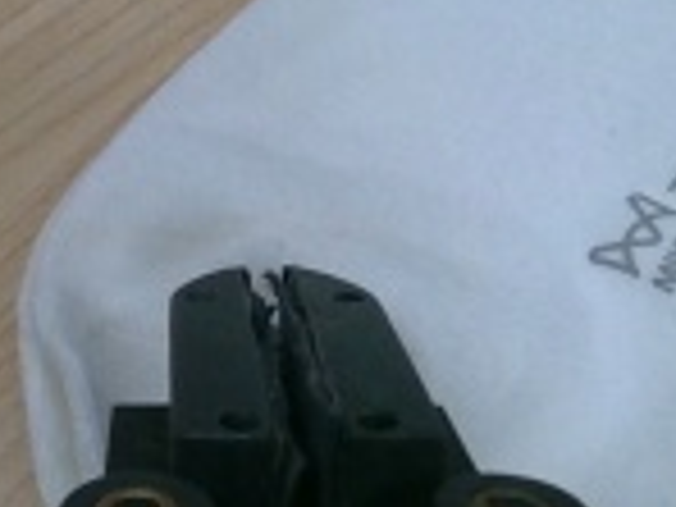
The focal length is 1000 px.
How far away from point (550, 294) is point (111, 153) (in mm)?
61

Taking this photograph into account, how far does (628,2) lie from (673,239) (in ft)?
0.176

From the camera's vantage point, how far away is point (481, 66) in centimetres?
14.0

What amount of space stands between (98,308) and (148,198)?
0.055ft

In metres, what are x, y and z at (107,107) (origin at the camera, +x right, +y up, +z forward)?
(-0.033, 0.021, 0.138)

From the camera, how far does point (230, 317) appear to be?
91 millimetres

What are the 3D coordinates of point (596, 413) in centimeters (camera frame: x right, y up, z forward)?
(2.5, -1.6, 10.2)

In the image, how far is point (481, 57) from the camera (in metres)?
0.143

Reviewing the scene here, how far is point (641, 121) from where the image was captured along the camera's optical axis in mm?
132

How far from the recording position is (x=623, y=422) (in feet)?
0.334

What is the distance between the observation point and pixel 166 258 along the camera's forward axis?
107 mm

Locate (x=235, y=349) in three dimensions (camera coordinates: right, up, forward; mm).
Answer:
(-9, -8, 86)

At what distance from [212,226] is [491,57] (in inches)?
2.12

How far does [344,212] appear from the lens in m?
0.114

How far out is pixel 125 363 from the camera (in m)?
0.101

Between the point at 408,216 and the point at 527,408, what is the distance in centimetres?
2.5

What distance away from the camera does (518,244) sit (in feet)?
0.368
